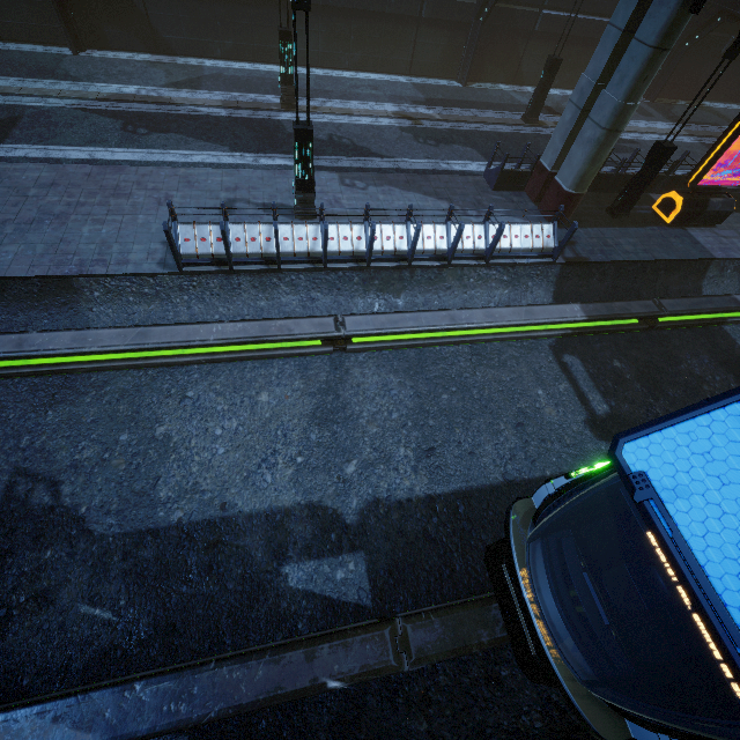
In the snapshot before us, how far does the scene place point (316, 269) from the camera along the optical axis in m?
10.0

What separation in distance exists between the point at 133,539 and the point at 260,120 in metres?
14.9

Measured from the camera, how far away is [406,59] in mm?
18750

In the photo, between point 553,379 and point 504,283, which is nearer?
point 553,379

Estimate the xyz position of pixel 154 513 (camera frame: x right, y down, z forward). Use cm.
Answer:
(-411, 275, 706)

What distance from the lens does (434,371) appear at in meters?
9.84

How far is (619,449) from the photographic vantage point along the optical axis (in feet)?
11.6

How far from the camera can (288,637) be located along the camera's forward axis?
6.24 meters

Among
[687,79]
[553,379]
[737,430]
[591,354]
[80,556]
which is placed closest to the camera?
[737,430]

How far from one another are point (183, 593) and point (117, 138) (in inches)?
556

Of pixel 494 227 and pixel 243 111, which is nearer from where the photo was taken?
pixel 494 227

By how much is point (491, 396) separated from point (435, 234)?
15.8ft

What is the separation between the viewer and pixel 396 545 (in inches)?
287

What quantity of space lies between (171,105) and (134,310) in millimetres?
10144

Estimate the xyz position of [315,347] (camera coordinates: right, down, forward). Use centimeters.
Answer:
(-142, -58, 955)

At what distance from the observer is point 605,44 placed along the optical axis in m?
9.99

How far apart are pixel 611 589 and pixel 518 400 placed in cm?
548

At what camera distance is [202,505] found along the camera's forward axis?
7246 mm

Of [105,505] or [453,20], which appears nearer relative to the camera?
[105,505]

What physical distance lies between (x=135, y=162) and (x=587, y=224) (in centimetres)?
1521

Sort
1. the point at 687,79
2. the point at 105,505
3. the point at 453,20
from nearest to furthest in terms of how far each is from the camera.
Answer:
the point at 105,505 < the point at 453,20 < the point at 687,79

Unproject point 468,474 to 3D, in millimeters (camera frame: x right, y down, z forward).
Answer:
(2219, 2349, 8305)

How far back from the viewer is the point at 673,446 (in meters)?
3.31
